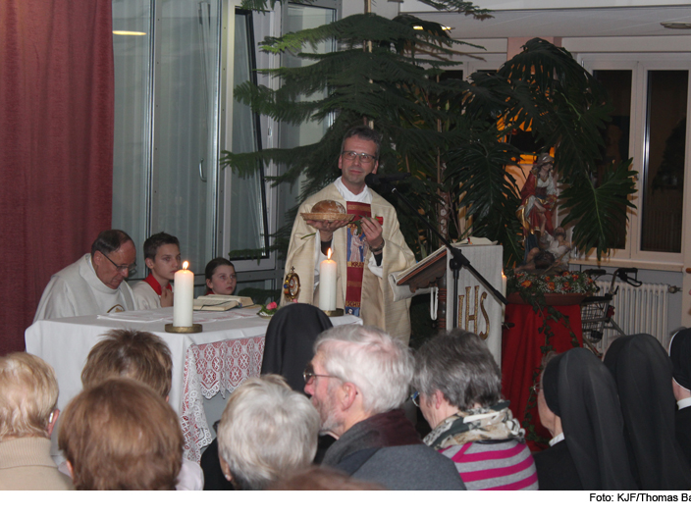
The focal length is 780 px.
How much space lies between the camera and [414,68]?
5.11m

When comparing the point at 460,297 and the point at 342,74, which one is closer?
the point at 460,297

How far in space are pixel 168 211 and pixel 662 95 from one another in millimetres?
5878

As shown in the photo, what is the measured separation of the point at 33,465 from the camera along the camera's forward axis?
5.93 feet

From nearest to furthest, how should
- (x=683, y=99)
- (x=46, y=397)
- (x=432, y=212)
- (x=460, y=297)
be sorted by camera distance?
(x=46, y=397) < (x=460, y=297) < (x=432, y=212) < (x=683, y=99)

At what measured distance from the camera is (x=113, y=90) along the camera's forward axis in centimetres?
514

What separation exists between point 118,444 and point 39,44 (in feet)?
13.0

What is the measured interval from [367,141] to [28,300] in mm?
2298

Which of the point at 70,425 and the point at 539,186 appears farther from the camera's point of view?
the point at 539,186

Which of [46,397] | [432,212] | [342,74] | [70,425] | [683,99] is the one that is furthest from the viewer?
[683,99]

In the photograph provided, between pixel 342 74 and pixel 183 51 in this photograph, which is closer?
pixel 342 74

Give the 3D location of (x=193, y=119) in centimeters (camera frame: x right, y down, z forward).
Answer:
(-118, -109, 603)

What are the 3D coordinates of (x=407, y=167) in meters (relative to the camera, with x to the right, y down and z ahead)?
(0.47, -0.70, 5.91)

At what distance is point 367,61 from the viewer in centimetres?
498

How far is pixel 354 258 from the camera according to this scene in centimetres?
427

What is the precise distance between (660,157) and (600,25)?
79.6 inches

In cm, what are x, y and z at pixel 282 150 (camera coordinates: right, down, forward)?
(-43, -74, 532)

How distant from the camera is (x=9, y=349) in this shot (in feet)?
15.2

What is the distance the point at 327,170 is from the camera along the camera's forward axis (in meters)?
5.34

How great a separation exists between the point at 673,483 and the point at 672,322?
647 centimetres

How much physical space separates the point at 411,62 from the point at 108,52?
2055 millimetres

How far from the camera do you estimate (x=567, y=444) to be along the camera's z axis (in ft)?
7.29

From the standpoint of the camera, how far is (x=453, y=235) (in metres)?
6.68
